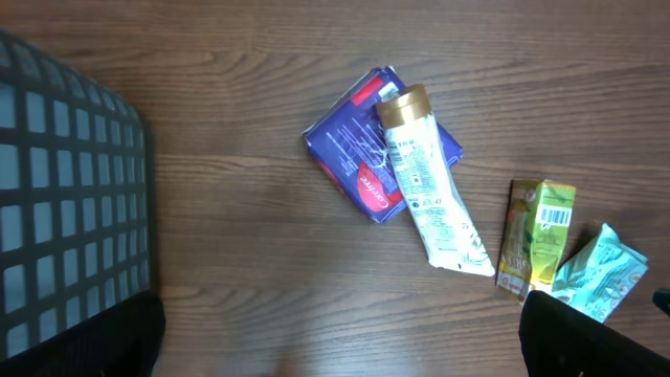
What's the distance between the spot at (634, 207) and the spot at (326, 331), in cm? 40.5cm
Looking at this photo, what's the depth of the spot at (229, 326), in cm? 41.7cm
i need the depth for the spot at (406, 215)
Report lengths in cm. 41.1cm
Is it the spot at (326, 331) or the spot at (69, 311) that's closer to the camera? the spot at (69, 311)
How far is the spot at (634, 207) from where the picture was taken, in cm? 40.8cm
